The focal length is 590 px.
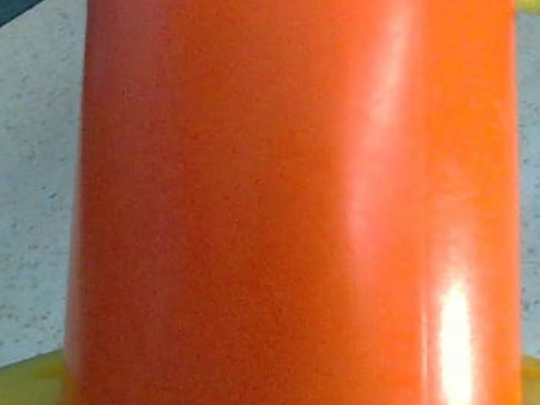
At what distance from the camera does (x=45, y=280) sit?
13.24 inches

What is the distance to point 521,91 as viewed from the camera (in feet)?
1.311

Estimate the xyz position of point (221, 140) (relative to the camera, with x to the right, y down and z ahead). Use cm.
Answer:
(-0.4, -0.5, 5.0)

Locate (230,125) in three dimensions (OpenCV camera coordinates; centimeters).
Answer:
(-0.3, -0.7, 4.9)

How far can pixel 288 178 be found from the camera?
4.9cm

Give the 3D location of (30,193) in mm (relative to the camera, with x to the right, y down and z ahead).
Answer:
(-153, -6, 375)

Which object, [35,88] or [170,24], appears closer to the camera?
[170,24]

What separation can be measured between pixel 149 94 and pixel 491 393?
42mm

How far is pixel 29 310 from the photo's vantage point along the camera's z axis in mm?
325

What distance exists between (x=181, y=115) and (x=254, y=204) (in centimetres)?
1.0

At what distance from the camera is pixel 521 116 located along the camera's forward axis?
0.387 metres

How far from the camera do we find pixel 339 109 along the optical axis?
4.9 centimetres

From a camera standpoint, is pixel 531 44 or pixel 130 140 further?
pixel 531 44

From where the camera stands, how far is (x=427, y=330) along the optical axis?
52 mm

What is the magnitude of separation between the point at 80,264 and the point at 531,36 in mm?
453

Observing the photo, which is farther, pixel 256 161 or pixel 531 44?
pixel 531 44

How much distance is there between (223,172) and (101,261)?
0.015 metres

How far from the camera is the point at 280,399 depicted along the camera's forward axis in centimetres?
5.0

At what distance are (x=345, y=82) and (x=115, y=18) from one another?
23mm

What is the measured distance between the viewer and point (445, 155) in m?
0.052
